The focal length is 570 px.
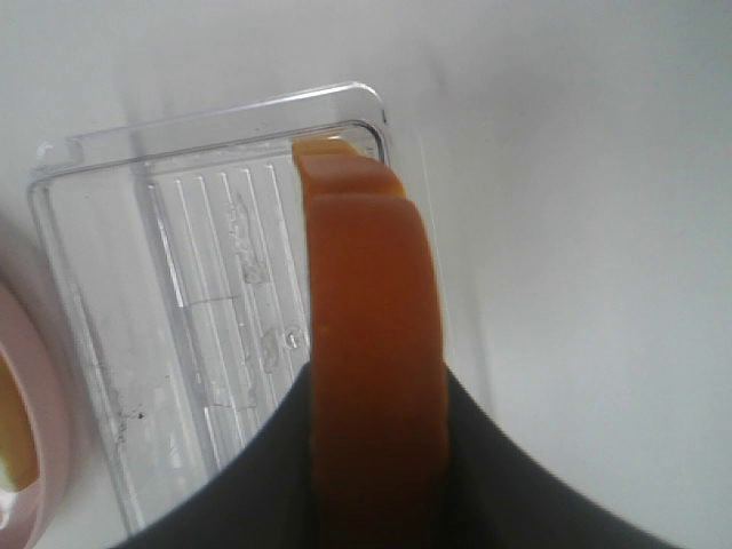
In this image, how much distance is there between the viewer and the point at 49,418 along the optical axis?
0.266 m

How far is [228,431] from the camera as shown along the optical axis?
0.913 feet

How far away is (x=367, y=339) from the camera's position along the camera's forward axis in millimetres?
74

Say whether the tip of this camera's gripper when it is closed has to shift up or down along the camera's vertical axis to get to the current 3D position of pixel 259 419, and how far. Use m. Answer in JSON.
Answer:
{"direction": "down", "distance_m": 0.047}

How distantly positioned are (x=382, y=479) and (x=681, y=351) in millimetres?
190

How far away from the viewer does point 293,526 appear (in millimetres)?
66

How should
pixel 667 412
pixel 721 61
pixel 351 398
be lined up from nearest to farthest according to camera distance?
pixel 351 398
pixel 721 61
pixel 667 412

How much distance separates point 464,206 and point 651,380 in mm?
100

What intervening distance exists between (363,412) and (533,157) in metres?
0.169

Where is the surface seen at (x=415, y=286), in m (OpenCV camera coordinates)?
(0.007, 0.004, 0.077)

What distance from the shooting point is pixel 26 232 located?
0.281 metres

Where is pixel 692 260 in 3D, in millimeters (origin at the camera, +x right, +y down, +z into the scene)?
(121, 2, 213)

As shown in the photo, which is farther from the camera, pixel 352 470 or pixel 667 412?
pixel 667 412

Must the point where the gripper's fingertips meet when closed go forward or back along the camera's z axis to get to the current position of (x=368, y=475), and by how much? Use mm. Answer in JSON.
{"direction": "back", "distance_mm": 47}

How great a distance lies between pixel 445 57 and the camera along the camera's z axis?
0.218 m

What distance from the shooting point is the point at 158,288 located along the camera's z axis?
0.270 m

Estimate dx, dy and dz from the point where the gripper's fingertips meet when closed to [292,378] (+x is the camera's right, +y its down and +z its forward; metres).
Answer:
(-0.034, 0.026, 0.142)

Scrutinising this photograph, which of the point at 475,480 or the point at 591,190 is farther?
the point at 591,190

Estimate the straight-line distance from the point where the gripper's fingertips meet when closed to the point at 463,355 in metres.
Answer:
0.130

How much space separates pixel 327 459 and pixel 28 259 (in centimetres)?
26.6

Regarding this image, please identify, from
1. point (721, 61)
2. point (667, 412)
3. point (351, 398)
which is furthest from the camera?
point (667, 412)

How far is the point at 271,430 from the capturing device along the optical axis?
89 mm

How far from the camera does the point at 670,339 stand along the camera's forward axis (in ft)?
0.727

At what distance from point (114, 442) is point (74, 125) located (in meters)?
0.160

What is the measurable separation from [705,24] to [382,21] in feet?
0.367

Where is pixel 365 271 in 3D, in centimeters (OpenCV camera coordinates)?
(0.0, 0.2, 7.7)

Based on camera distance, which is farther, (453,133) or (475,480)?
(453,133)
